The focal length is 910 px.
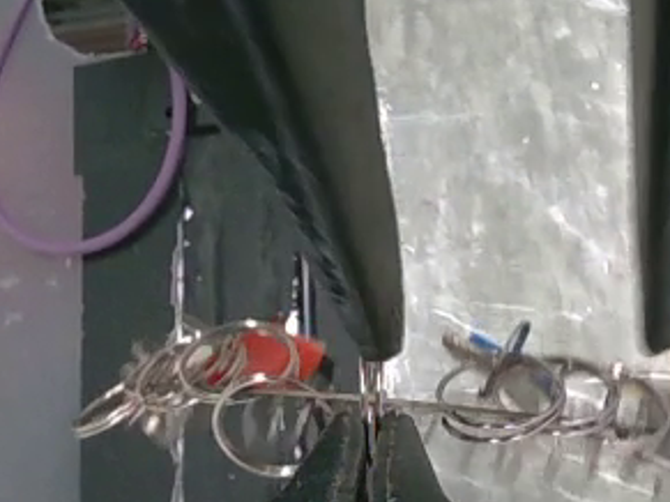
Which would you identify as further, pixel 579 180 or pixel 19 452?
pixel 19 452

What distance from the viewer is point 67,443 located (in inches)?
18.65

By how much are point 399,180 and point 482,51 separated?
81mm

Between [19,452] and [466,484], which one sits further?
[19,452]

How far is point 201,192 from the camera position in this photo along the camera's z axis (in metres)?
0.492

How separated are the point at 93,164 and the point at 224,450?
0.176 m

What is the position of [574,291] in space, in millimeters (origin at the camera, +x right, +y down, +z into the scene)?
(117, 20, 433)

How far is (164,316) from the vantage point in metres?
0.478

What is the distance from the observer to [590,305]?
0.429 m

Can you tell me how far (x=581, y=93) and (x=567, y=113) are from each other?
0.013 m

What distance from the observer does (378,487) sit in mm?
107

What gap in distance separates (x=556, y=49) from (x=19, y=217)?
304mm

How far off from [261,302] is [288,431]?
0.069 m

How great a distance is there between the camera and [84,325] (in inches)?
19.21

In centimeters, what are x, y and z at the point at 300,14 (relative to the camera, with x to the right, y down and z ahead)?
(-0.3, -2.4, 9.7)

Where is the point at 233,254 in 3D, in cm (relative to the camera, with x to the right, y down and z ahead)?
(-5.2, 0.2, 47.9)

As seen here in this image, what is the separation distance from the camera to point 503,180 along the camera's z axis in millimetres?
457

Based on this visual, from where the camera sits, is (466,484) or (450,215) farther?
(450,215)

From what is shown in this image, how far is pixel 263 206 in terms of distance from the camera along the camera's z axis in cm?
48.3

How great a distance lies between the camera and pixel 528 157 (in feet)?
1.498

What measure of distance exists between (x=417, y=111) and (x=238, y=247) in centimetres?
11.7
